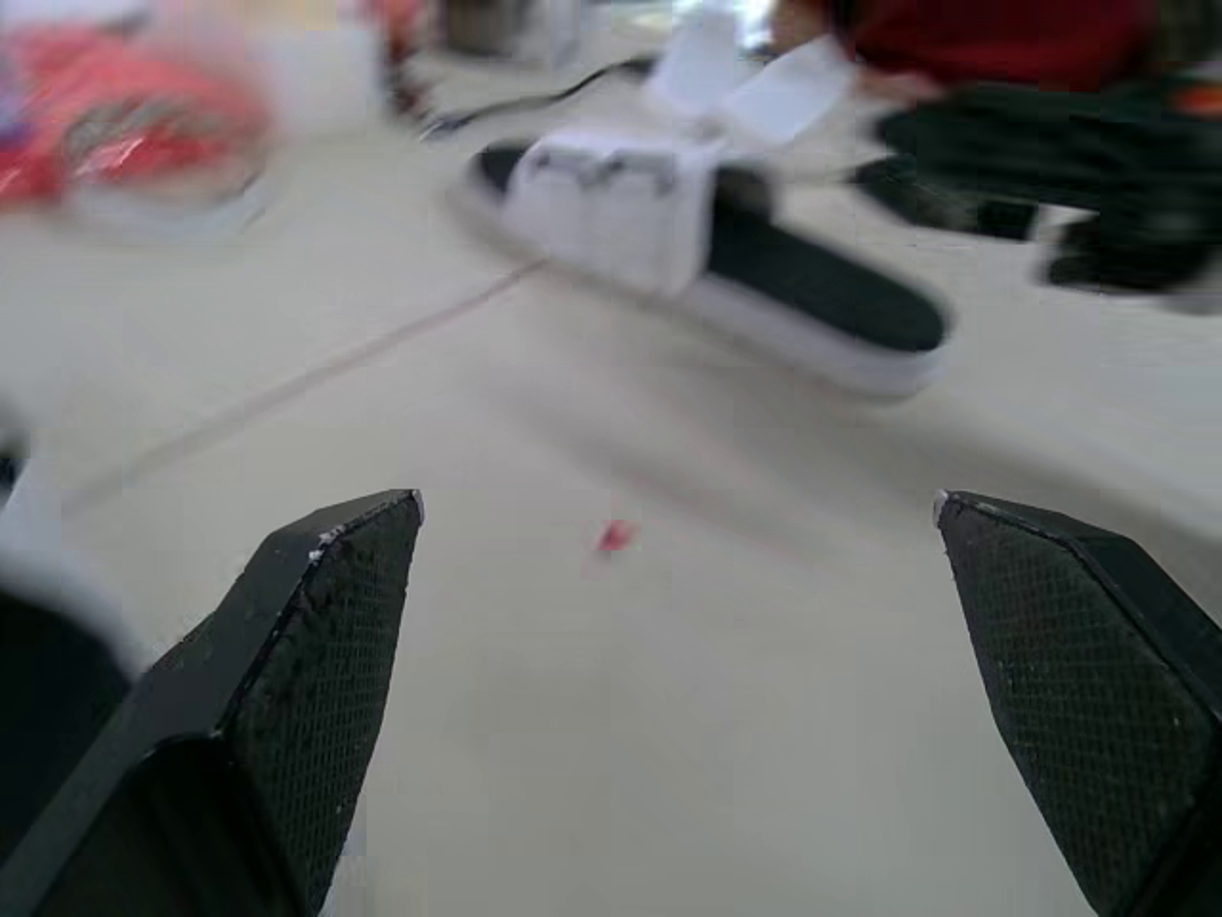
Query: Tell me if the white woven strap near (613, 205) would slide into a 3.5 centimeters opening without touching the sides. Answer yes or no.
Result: No
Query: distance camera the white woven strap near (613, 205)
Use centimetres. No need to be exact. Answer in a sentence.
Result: Its depth is about 36 centimeters.
